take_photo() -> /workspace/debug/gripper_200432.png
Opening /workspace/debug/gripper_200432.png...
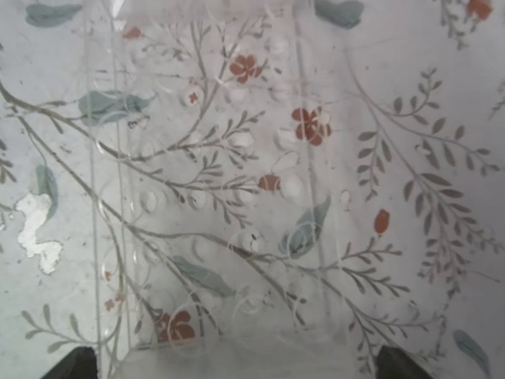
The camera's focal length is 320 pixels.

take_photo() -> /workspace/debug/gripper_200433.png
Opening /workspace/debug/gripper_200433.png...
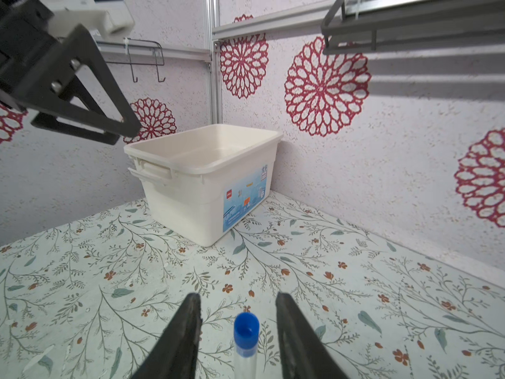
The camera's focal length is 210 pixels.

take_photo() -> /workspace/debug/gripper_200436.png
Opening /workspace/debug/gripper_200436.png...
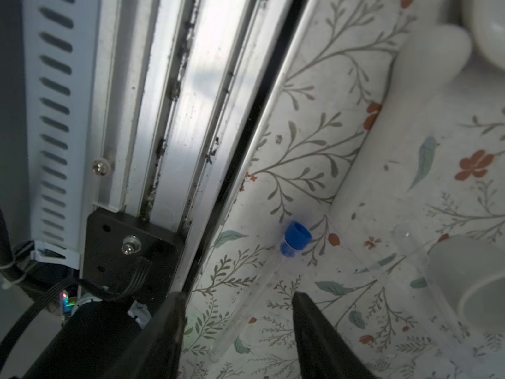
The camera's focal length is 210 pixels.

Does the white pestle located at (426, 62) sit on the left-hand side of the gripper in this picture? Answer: Nope
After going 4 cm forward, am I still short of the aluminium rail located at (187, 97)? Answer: Yep
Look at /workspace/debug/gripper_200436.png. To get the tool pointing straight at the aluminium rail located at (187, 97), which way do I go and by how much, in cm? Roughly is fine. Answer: Left 3 cm / up 7 cm
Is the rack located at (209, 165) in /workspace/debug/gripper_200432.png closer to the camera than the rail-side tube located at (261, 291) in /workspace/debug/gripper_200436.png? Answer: Yep
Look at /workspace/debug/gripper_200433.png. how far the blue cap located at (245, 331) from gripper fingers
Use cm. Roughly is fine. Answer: 4 cm
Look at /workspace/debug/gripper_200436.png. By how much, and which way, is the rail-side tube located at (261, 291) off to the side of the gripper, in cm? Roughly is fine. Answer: Right 2 cm
